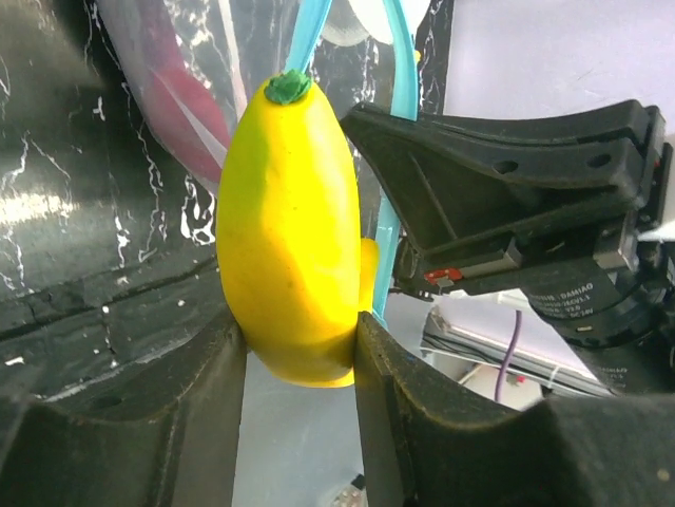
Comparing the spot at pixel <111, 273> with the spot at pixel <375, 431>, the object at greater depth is the spot at pixel <111, 273>.
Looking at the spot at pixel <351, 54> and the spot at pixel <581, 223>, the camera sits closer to the spot at pixel <581, 223>.
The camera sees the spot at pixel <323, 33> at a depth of 51.5 centimeters.
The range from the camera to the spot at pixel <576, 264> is 18.6 centimeters.
